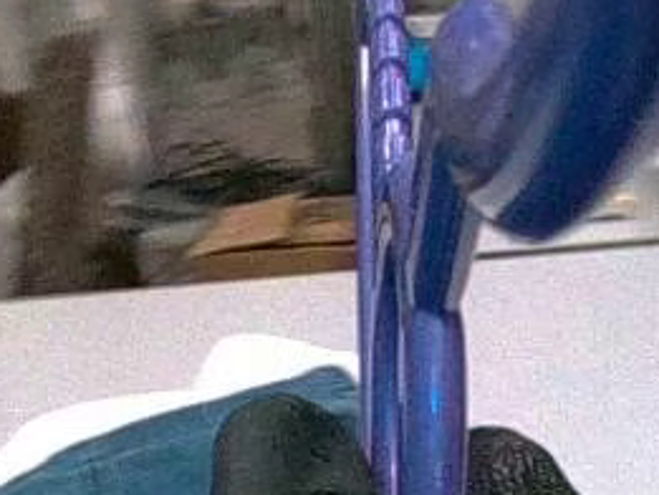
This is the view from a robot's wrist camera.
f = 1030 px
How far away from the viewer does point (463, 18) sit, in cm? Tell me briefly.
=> 6.7 centimetres or so.
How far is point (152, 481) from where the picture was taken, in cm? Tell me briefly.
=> Somewhere near 37.9 centimetres.
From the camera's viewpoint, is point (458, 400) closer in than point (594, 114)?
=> No.
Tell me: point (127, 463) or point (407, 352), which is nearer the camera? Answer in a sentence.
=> I'd say point (407, 352).
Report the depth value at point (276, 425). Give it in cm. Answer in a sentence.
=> I'd say 8.3 centimetres.
